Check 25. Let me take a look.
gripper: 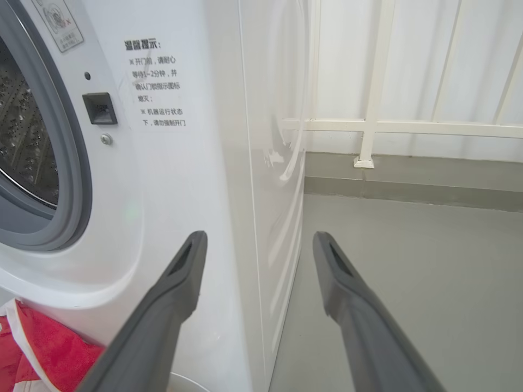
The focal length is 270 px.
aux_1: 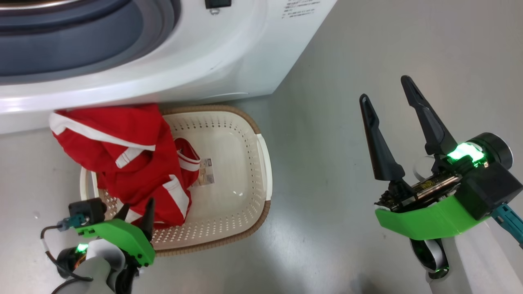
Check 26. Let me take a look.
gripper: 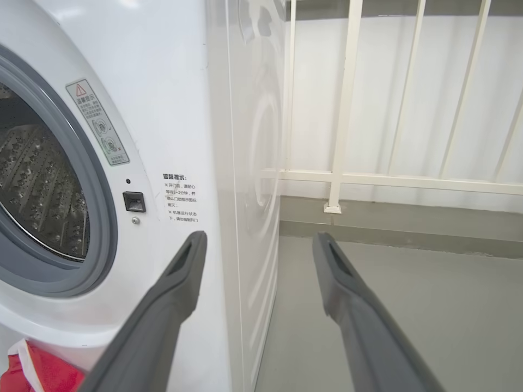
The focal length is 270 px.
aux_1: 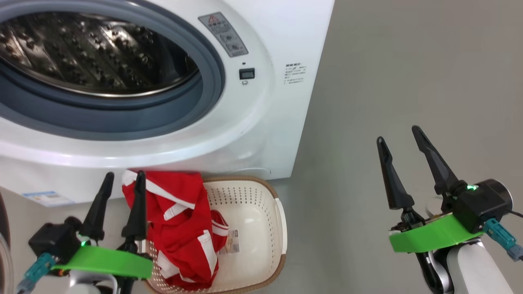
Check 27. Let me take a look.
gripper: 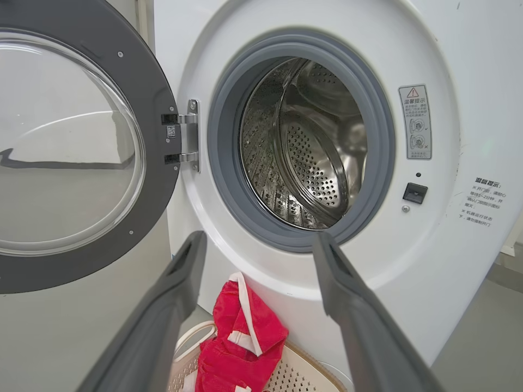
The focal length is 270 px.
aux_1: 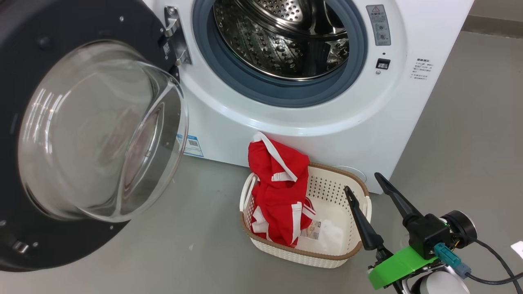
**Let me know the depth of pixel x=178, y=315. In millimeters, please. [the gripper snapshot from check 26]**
about 75 mm

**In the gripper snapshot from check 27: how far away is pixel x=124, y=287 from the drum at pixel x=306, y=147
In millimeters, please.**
about 713 mm

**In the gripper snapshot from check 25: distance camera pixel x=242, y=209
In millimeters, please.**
about 219 mm

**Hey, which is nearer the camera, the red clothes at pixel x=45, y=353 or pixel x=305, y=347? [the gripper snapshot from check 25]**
the red clothes at pixel x=45, y=353

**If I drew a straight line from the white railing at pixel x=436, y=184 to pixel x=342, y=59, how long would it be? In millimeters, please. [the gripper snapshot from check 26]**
about 642 mm

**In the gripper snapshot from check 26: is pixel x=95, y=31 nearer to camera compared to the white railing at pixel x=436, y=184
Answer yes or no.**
yes

